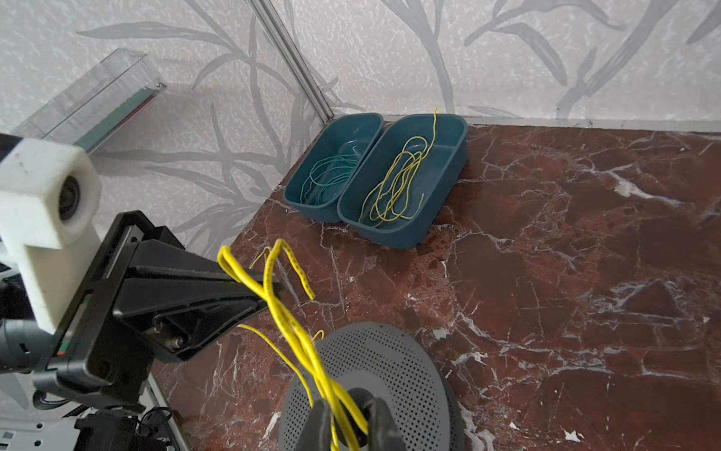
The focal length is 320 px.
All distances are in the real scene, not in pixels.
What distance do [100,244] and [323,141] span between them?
0.585 metres

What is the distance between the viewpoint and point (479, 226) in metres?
0.492

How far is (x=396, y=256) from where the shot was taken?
1.735 feet

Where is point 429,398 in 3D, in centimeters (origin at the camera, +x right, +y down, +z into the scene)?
(6.8, 16.2, 32.4)

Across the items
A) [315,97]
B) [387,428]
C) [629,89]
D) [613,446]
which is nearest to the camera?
[387,428]

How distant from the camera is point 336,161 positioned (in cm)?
74.5

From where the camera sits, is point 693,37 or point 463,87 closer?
point 693,37

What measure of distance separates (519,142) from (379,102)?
0.361 meters

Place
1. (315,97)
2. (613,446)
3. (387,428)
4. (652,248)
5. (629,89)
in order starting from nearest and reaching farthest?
(387,428), (613,446), (652,248), (629,89), (315,97)

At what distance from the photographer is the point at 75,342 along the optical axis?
0.145 m

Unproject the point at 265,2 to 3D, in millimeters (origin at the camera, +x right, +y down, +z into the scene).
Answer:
(-223, -483, 737)

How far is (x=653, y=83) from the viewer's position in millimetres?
459

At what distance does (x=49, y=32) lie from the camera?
0.517 m

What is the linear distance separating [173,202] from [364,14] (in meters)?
0.556

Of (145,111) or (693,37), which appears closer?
(693,37)

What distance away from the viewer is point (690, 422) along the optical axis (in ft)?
0.952

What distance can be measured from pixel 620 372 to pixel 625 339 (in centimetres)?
3.3

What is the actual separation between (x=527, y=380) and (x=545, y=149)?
0.334 meters

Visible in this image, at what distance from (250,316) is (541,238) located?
0.397m

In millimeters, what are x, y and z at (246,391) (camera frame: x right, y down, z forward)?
(-185, 249, 504)

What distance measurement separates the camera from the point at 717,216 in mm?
370

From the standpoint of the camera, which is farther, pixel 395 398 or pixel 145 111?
pixel 145 111

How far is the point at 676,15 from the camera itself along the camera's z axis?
39.8cm
